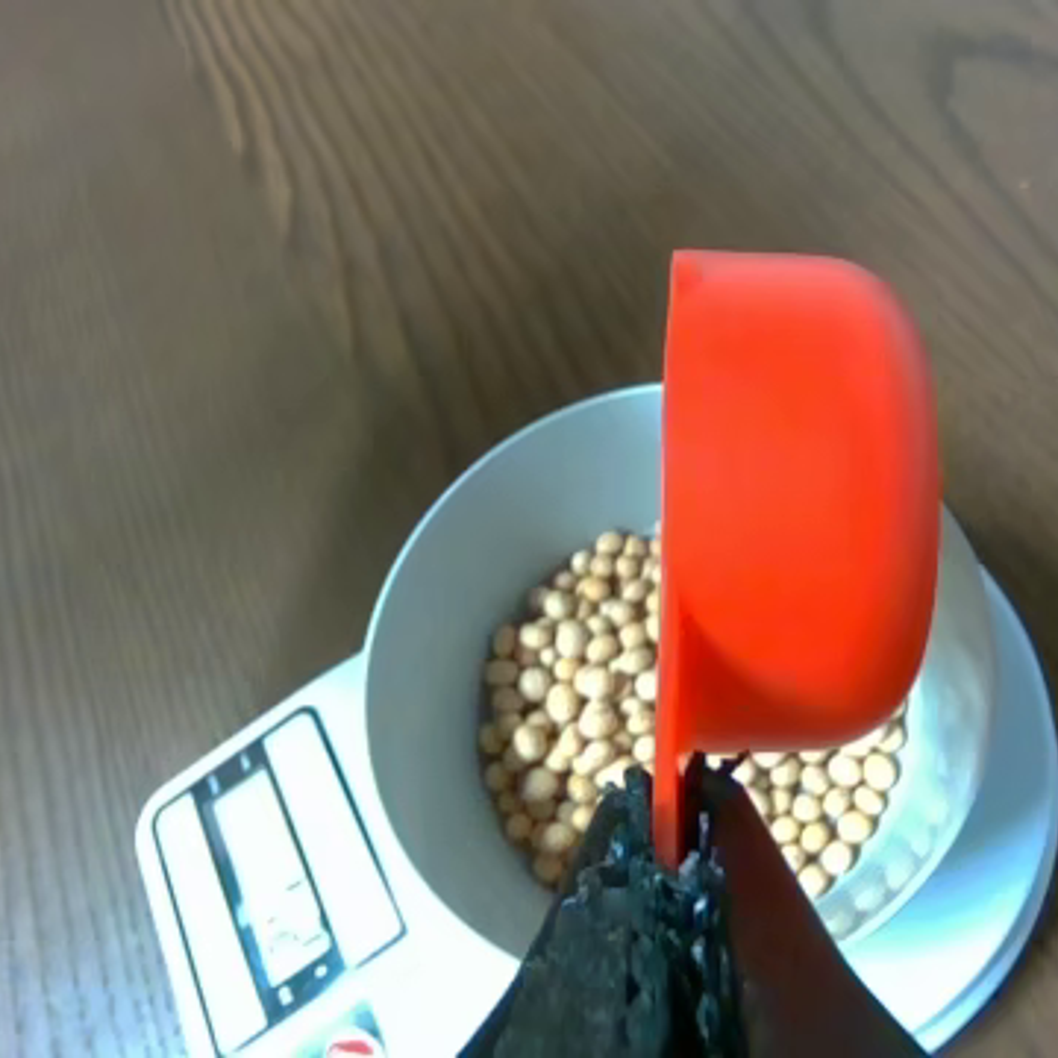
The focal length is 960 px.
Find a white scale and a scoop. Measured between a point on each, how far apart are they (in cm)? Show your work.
White scale: at (324, 965), depth ≈ 22.7 cm
Scoop: at (803, 489), depth ≈ 9.0 cm
Gap in the image plane ≈ 14.3 cm
Depth gap = 22.7 - 9.0 = 13.7 cm
Straight-line distance = √(gap in the image plane² + depth gap²) = √(14.3² + 13.7²) = 19.8 cm
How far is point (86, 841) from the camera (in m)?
0.27
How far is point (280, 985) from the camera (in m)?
0.23
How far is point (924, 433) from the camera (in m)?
0.10
